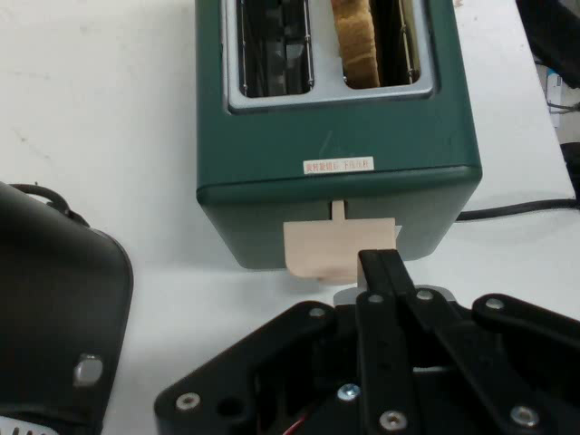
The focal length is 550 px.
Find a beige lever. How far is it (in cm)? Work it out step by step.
Position in the image: (331, 249)
Edges: (284, 242), (395, 242)
Apparent size = 395 - 284 = 111 px
Actual size ≈ 4.9 cm
Distance = focal length · actual size / apparent size = 550 · 4.9 / 111 = 24.3 cm
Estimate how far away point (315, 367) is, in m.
0.14
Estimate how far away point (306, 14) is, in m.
0.27
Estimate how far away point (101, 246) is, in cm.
35.5
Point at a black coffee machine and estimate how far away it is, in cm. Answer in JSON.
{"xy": [55, 308], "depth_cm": 29.4}
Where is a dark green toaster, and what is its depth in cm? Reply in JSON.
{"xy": [336, 118], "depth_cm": 24.4}
